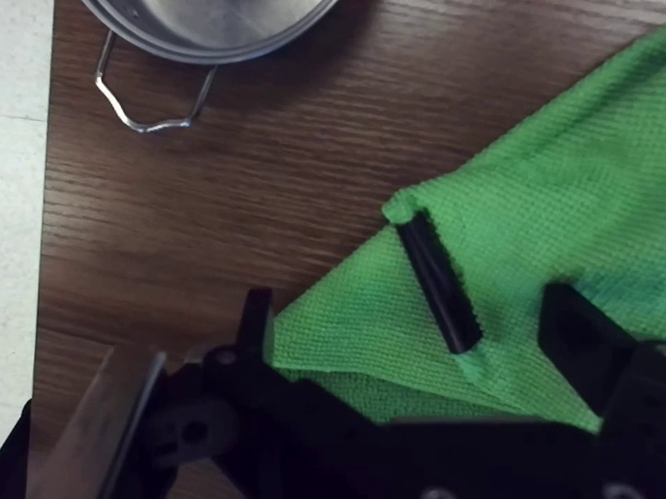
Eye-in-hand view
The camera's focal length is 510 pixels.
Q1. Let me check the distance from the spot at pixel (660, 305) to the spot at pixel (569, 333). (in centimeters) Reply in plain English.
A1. 3.0 centimeters

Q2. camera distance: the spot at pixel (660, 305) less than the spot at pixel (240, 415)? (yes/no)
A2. No.

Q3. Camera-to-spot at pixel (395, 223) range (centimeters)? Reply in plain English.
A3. I'd say 16.6 centimeters.

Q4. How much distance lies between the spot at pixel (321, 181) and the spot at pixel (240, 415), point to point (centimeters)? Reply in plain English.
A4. They're about 10.1 centimeters apart.

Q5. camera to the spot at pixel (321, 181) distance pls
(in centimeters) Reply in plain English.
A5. It's roughly 18.3 centimeters from the lens.

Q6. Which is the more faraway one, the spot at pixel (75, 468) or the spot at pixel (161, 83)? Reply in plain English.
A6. The spot at pixel (161, 83), it's more distant.

